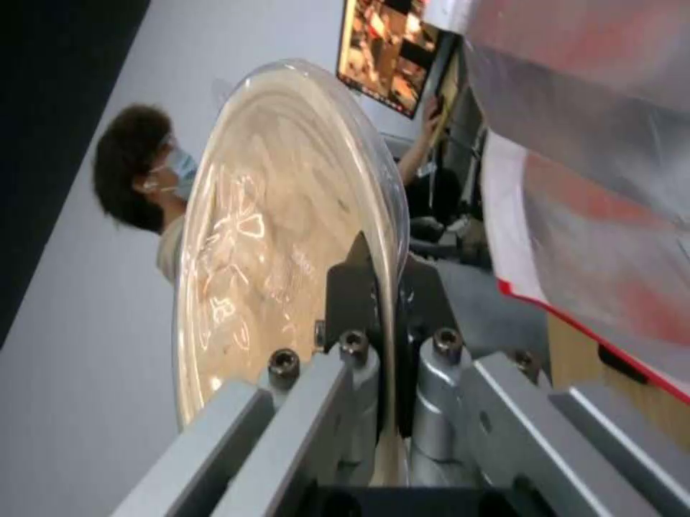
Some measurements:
1. What's the camera depth reading for the bowl at (267, 237)?
0.21 meters
2. how far away is the point at (77, 434) from the camera in this shot
2.56 meters
3. 0.23 meters — is the point at (357, 187) closer than that to the camera?
Yes
4. Are the camera and the point at (407, 268) separated by more than 0.2 meters?
No
5. Looking at this photo, what's the depth of the point at (469, 278)?
1.01 meters
6. Let me know the depth of the point at (131, 248).
2.84 meters
